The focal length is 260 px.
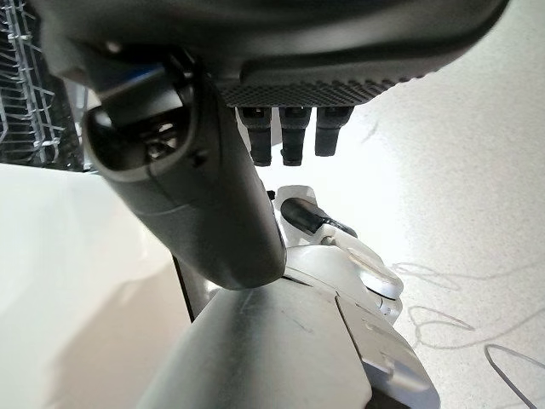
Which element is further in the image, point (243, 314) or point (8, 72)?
point (8, 72)

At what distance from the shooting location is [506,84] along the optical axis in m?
0.595

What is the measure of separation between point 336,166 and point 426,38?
0.644 m

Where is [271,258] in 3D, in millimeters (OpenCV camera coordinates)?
(0, 17, 95)

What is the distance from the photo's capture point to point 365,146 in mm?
654

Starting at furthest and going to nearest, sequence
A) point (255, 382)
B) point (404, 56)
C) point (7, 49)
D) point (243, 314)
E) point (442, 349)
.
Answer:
point (442, 349)
point (7, 49)
point (243, 314)
point (255, 382)
point (404, 56)

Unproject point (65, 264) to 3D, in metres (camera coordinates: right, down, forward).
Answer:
(-0.322, 0.079, 0.403)

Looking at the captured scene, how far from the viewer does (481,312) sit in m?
0.613

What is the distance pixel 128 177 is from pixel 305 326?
8.9cm

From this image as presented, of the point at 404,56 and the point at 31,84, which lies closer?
the point at 404,56

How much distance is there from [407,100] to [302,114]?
63.4 cm

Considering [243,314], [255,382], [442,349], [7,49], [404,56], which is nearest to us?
[404,56]

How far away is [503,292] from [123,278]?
2.753ft

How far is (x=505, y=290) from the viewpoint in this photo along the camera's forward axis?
601mm

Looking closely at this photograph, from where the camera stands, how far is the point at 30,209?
38.5 centimetres

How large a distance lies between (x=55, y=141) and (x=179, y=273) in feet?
1.303

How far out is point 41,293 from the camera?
354 millimetres

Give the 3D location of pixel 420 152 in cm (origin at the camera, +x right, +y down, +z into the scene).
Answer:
(36.0, -14.7, 62.9)

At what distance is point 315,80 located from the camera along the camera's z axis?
64 mm

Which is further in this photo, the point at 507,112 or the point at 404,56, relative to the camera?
the point at 507,112

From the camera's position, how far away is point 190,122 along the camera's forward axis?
1.99 inches

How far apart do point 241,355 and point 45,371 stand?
0.391 metres

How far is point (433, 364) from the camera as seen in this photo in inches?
25.06
